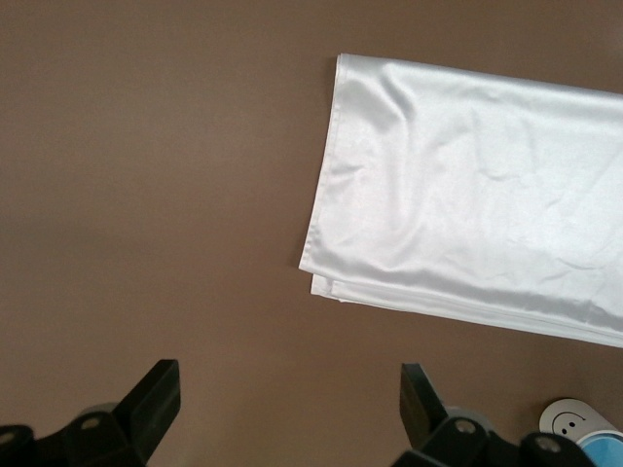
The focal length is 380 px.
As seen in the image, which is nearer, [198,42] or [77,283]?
[198,42]

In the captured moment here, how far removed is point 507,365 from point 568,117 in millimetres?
377

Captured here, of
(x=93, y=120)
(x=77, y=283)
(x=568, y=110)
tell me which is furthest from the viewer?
(x=77, y=283)

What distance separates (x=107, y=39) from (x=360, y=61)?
14.60 inches

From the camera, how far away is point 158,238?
23.08 inches

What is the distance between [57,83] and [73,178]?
0.465 feet

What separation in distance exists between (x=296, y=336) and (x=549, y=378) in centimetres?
40.0

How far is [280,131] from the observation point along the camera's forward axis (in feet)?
1.81

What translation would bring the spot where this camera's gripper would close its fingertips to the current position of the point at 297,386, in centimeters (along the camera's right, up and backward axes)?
(-1.7, -17.9, -44.4)

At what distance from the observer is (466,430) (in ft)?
0.33

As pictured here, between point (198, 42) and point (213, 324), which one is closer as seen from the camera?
point (198, 42)

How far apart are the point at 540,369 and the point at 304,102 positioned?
0.54 m

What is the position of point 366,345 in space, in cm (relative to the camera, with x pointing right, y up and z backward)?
(8.1, -17.0, -59.2)

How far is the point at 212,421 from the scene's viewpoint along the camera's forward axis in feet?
2.06

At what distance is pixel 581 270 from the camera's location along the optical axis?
0.55 metres

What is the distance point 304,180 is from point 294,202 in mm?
36

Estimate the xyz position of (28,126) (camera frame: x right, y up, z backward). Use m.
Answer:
(-0.437, 0.169, -0.572)

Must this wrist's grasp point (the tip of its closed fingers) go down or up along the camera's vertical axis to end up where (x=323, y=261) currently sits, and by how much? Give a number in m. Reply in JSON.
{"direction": "up", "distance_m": 0.027}

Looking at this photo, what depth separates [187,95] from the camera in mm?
553

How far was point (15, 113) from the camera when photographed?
570mm

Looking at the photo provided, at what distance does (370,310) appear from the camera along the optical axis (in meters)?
0.58

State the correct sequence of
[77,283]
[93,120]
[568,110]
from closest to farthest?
[568,110]
[93,120]
[77,283]

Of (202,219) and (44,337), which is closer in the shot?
(202,219)

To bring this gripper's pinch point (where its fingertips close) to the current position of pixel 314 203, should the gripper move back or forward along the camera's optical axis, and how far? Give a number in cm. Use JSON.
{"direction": "forward", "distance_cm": 40.0}

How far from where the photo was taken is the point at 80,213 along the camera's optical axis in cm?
58.7

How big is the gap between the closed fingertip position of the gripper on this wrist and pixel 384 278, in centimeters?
41.9

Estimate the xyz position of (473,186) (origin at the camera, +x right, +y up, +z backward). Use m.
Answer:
(0.231, 0.075, -0.547)
